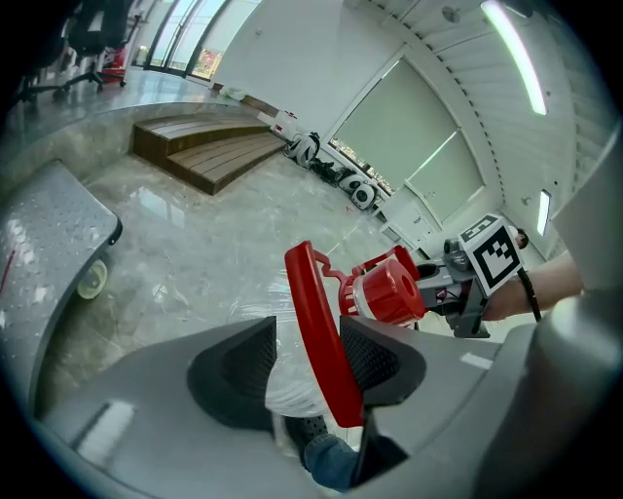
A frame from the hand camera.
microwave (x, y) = Not in the image
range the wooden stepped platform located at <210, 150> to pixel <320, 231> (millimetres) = 971
